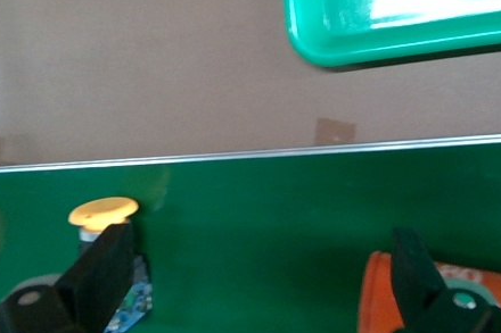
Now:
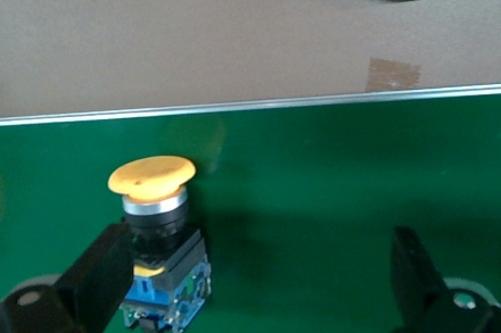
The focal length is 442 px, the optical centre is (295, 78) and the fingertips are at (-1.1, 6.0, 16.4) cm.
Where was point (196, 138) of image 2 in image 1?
[144, 183]
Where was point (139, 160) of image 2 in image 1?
[97, 200]
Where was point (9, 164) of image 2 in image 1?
[6, 203]
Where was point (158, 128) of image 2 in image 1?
[117, 176]
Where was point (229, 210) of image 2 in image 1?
[167, 241]
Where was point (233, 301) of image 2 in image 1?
[167, 315]
